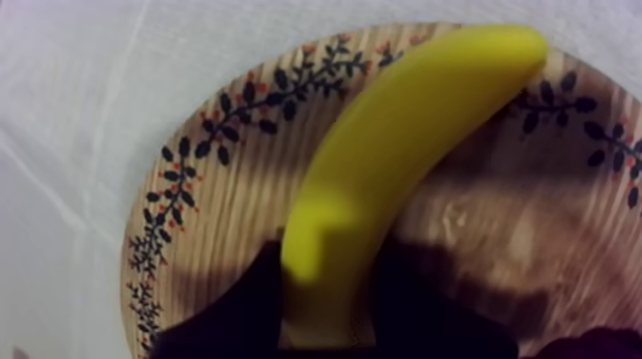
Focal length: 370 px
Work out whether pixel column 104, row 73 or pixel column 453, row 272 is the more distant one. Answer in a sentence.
For pixel column 104, row 73 versus pixel column 453, row 272, the deeper object is pixel column 104, row 73.
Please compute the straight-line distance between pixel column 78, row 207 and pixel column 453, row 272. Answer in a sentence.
Taking depth into account, pixel column 78, row 207 and pixel column 453, row 272 are 219 millimeters apart.
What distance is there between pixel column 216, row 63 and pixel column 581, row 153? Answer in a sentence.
Going straight from pixel column 216, row 63 to pixel column 581, row 153 covers 157 millimeters.
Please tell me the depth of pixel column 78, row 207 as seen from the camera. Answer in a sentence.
The camera sees pixel column 78, row 207 at a depth of 201 millimeters.
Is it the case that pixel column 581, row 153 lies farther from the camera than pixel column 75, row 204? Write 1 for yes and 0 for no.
0
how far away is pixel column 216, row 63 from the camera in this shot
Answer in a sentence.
Along the camera's viewing axis, pixel column 216, row 63 is 154 millimeters out.
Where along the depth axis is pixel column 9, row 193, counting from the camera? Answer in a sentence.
The estimated depth of pixel column 9, row 193 from the camera is 225 millimeters.
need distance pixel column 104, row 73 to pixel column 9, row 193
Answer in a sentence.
Measured in 3D, the distance from pixel column 104, row 73 to pixel column 9, row 193 is 159 millimeters.
